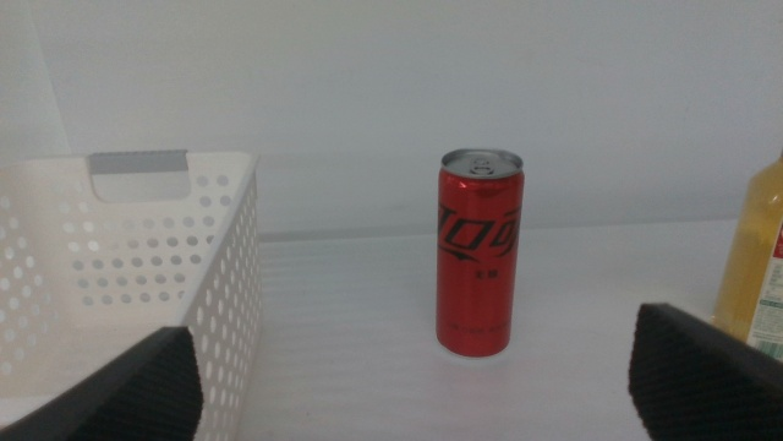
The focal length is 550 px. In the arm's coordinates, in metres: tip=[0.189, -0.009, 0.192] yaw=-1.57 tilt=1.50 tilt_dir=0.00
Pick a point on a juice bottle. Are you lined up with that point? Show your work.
Juice bottle: pixel (757, 265)
Where the gripper would land if it went straight down: below the picture
Gap right in the picture ≈ 0.238 m
Gap up in the picture ≈ 0.221 m
Picture right, in the arm's axes = (cos(yaw), sin(yaw)) = (cos(-1.57), sin(-1.57)) = (0.001, -1.000)
Picture up, in the arm's axes = (-sin(yaw), cos(yaw)) = (1.000, 0.001)
Move = gap right × picture right + gap up × picture up = 0.238 × (0.001, -1.000) + 0.221 × (1.000, 0.001) = (0.221, -0.238) m
Target = tip + move = (0.189, -0.009) + (0.221, -0.238) = (0.410, -0.247) m
Length of the move = √(0.221² + (-0.238)²) = 0.325 m
Lined up (within 0.02 m)? 0.325 ≥ 0.02, so no
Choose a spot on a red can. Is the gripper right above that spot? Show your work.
Red can: pixel (481, 250)
Where the gripper would land if it went straight down: below the picture
Gap right in the picture ≈ 0.054 m
Gap up in the picture ≈ 0.216 m
Picture right, in the arm's axes = (cos(yaw), sin(yaw)) = (cos(-1.57), sin(-1.57)) = (0.001, -1.000)
Picture up, in the arm's axes = (-sin(yaw), cos(yaw)) = (1.000, 0.001)
Move = gap right × picture right + gap up × picture up = 0.054 × (0.001, -1.000) + 0.216 × (1.000, 0.001) = (0.216, -0.054) m
Target = tip + move = (0.189, -0.009) + (0.216, -0.054) = (0.405, -0.063) m
Length of the move = √(0.216² + (-0.054)²) = 0.223 m
Lined up (within 0.02 m)? 0.223 ≥ 0.02, so no
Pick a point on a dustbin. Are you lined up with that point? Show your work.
Dustbin: pixel (122, 282)
Where the gripper would land if it went straight down: below the picture
Gap right in the picture ≈ -0.209 m
Gap up in the picture ≈ 0.272 m
Picture right, in the arm's axes = (cos(yaw), sin(yaw)) = (cos(-1.57), sin(-1.57)) = (0.001, -1.000)
Picture up, in the arm's axes = (-sin(yaw), cos(yaw)) = (1.000, 0.001)
Move = gap right × picture right + gap up × picture up = -0.209 × (0.001, -1.000) + 0.272 × (1.000, 0.001) = (0.272, 0.209) m
Target = tip + move = (0.189, -0.009) + (0.272, 0.209) = (0.461, 0.200) m
Length of the move = √(0.272² + 0.209²) = 0.343 m
Lined up (within 0.02 m)? 0.343 ≥ 0.02, so no
